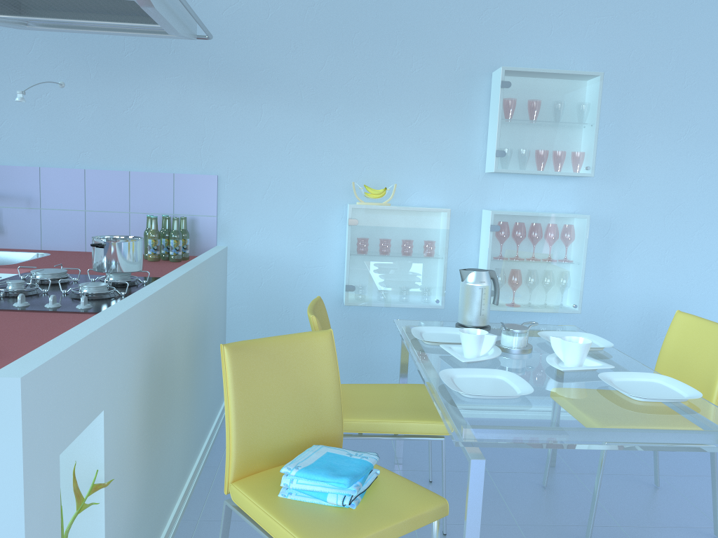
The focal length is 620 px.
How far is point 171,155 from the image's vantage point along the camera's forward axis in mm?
2802

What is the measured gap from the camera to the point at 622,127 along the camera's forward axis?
114 inches

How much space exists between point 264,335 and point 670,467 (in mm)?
1851

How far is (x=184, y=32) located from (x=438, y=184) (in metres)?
1.35

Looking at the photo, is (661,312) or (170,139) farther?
(661,312)

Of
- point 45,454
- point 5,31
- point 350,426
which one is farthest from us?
point 5,31

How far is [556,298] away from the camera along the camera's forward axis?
9.26 feet

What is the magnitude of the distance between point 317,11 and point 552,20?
41.8 inches

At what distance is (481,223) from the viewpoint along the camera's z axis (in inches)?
115

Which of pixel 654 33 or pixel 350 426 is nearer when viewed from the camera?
pixel 350 426

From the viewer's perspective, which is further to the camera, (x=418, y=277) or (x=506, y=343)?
(x=418, y=277)

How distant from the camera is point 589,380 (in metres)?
1.76

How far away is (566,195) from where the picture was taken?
2922mm

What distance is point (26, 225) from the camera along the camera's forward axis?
9.16 feet

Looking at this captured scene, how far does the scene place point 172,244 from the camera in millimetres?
2593

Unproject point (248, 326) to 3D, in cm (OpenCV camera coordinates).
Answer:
(-52, 27, 292)

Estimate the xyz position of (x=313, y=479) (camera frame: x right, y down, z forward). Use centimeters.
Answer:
(-11, 49, 143)

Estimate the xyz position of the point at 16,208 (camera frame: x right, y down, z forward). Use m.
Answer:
(-1.53, -0.27, 2.78)

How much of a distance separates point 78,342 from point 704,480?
243 centimetres

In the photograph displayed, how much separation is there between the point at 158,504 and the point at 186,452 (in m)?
0.37

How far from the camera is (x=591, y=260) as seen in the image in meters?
2.97

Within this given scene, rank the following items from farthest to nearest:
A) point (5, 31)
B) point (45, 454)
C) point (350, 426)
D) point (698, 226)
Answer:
point (698, 226)
point (5, 31)
point (350, 426)
point (45, 454)

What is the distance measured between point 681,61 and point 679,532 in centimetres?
204
